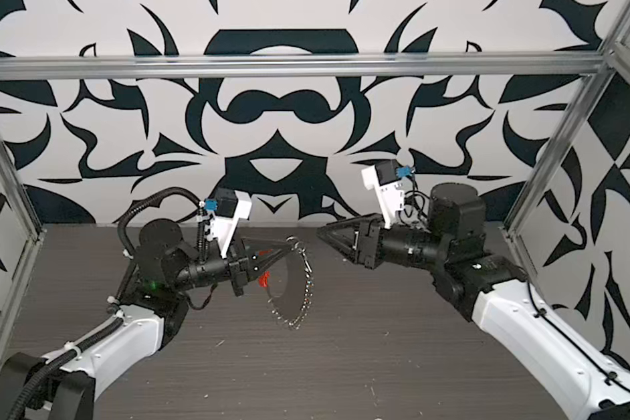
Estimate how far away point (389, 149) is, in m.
1.122
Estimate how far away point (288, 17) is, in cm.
90.6
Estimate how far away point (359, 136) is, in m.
1.105
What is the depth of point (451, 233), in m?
0.639
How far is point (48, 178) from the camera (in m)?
1.187
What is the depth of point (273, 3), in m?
0.891
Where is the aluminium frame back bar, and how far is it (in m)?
(580, 66), 0.978 m
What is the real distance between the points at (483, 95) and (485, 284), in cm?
61.1
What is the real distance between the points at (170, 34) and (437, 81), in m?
0.529
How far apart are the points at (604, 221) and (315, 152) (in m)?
0.588
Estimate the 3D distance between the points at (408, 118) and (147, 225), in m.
0.671
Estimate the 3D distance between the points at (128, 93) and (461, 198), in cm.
69.6
